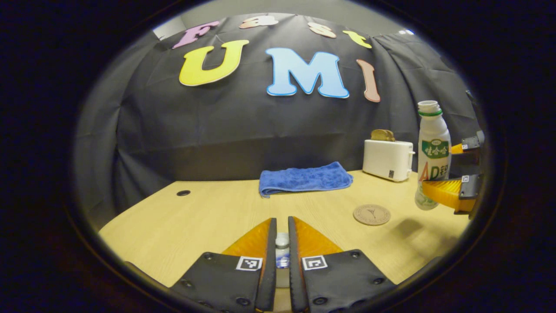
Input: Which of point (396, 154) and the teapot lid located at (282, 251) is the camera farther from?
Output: That would be point (396, 154).
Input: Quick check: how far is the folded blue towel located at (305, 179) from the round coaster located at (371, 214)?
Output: Roughly 28 cm in a straight line.
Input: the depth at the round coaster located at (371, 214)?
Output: 24 cm from the camera.
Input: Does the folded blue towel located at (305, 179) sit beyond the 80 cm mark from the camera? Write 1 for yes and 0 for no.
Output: 0
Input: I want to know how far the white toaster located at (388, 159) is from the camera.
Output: Estimated at 43 cm.
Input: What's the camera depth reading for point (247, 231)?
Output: 25 cm from the camera.
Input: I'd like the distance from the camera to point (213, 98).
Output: Roughly 49 cm from the viewpoint.
